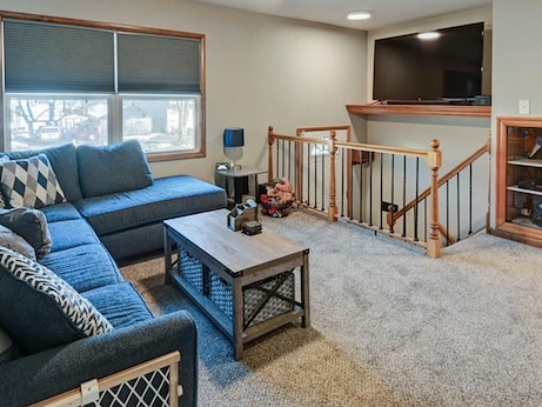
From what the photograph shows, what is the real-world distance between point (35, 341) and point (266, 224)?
3.35 m

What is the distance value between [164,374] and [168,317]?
168mm

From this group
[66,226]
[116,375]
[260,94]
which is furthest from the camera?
[260,94]

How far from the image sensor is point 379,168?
253 inches

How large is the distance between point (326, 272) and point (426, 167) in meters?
3.22

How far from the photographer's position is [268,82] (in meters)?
5.31

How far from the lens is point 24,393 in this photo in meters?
1.10

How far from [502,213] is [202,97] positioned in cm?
331

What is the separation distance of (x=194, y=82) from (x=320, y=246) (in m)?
2.32

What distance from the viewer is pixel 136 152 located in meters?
4.11

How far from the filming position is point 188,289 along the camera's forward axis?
9.11ft

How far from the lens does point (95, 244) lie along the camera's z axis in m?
2.70

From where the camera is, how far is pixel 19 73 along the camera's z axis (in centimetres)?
371

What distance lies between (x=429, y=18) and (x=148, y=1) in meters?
3.49

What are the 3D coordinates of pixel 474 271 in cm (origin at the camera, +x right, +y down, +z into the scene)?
(154, 51, 324)

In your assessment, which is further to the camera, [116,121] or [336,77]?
[336,77]

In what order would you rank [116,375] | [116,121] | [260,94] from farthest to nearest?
[260,94], [116,121], [116,375]

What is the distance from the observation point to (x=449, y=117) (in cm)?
528

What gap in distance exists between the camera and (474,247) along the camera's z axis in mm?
3761

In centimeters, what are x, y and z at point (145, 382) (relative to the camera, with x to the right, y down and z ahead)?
(-37, 53, 130)

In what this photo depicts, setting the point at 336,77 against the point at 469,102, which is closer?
the point at 469,102

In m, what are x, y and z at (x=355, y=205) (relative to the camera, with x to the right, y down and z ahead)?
(1.30, 0.02, 6.52)

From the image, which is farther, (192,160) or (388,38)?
(388,38)
